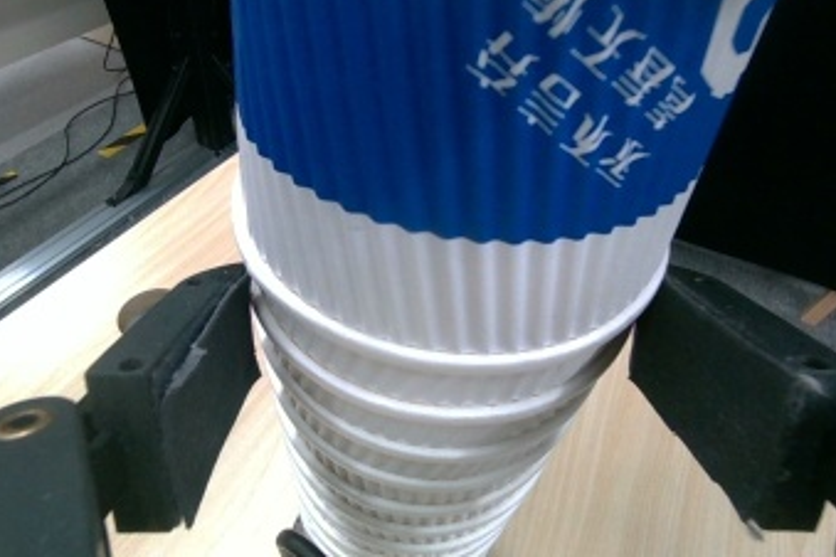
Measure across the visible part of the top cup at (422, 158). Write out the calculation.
True size ≈ 5.2 cm
Opposite edges: (242, 158), (704, 158)
Size in the image = 704 − 242 = 462 px
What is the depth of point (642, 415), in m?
0.37
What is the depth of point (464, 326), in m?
0.06
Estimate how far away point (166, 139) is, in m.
1.49
